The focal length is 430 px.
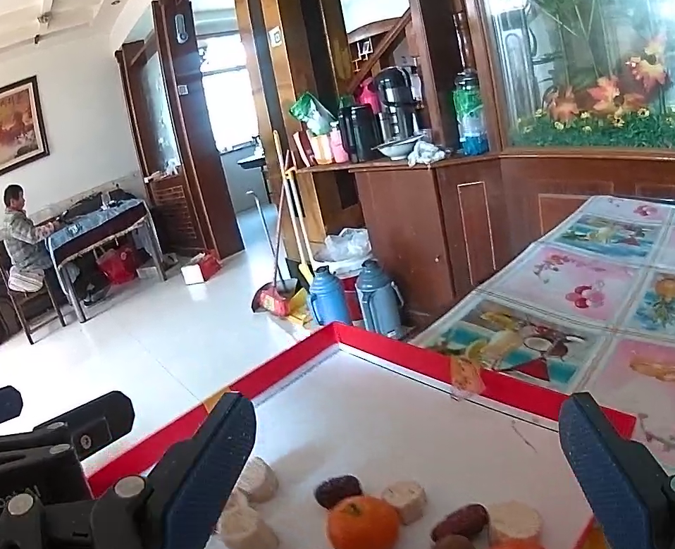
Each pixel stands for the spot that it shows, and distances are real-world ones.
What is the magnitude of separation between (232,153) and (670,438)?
15.124 feet

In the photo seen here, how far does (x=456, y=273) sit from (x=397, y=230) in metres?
0.297

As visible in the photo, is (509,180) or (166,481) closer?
(166,481)

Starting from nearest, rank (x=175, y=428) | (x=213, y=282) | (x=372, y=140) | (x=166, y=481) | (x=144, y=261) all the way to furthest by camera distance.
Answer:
(x=166, y=481) → (x=175, y=428) → (x=372, y=140) → (x=213, y=282) → (x=144, y=261)

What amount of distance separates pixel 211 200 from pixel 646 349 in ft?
11.779

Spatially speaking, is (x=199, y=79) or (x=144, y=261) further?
(x=144, y=261)

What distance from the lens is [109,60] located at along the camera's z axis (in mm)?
4025

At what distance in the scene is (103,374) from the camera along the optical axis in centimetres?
213.7

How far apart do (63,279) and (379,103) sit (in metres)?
2.810

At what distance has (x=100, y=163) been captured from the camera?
4160 mm

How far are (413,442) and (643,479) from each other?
8.31 inches

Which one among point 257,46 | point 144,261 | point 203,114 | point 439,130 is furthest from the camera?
point 144,261

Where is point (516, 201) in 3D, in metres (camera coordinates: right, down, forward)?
(0.629, -0.261, 1.432)

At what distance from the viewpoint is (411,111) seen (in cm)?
177.2

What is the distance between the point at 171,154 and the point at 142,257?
1.005m

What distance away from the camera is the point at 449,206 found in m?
1.522

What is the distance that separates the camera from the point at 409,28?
1.685 metres

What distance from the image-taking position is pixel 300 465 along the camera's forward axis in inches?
10.33

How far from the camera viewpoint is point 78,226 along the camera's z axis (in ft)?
10.137

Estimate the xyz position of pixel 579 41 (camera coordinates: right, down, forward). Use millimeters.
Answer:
(746, -764, 1091)

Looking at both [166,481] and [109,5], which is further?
[109,5]

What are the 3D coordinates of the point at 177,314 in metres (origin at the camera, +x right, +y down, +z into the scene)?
(-1.055, 0.256, 2.704)

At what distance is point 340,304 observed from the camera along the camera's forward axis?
5.875 ft
